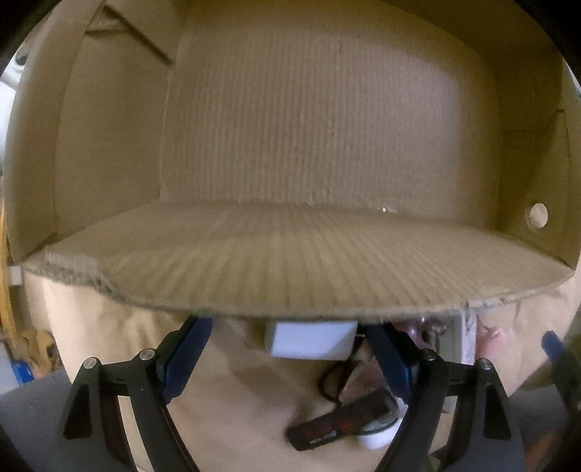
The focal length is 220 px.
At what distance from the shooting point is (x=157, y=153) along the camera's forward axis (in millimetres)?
100

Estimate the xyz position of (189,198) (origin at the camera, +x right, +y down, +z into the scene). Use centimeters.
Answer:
(-5.2, -2.6, 10.8)

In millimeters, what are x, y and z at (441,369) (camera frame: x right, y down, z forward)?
(48, 39, 51)

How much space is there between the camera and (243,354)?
0.11m

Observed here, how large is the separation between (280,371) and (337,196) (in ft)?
0.33

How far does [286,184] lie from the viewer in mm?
110

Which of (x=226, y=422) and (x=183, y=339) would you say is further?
(x=226, y=422)

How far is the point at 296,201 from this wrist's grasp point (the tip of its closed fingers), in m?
0.06

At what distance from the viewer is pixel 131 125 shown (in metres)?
0.07

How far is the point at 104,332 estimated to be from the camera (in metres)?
0.10

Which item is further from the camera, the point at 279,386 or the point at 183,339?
the point at 279,386

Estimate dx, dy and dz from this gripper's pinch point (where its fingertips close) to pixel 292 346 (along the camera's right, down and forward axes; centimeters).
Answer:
(0.2, 1.0, -3.8)

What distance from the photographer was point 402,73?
3.55 inches

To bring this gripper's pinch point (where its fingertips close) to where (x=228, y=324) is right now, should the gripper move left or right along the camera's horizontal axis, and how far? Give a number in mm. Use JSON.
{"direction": "left", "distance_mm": 31}

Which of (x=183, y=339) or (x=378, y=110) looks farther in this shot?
(x=378, y=110)

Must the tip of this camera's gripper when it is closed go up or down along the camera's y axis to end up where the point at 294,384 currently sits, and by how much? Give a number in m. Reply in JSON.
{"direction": "down", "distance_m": 0.044}

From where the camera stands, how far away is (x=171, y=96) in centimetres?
9.2

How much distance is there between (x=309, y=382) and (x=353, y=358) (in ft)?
0.09

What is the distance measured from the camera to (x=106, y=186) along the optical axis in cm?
6.8

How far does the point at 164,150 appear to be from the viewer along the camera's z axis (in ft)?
0.33

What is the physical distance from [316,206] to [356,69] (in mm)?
85

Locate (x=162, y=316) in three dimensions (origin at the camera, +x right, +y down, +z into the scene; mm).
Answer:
(-70, 38, 106)

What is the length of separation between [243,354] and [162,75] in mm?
162

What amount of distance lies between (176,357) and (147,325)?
0.06 meters

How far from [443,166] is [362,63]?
78 mm
